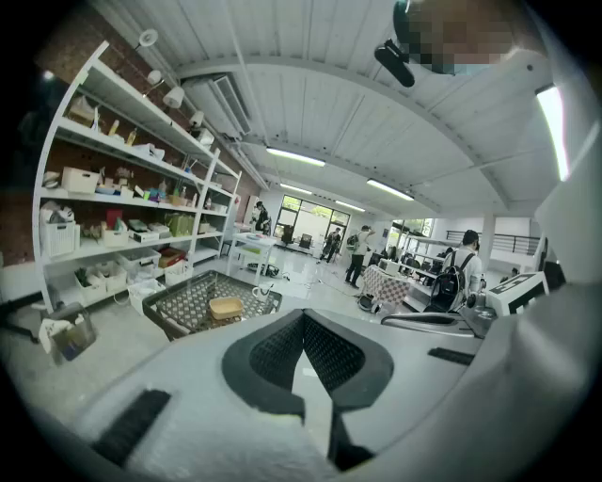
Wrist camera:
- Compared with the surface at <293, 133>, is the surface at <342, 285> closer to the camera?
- no
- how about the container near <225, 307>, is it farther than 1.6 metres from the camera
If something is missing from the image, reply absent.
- no
